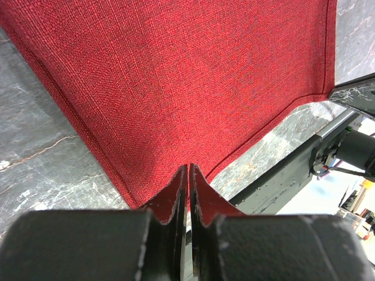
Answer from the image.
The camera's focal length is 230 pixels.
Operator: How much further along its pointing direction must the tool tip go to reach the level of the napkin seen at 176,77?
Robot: 4.4 centimetres.
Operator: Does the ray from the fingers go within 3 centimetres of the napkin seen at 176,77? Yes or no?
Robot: No.
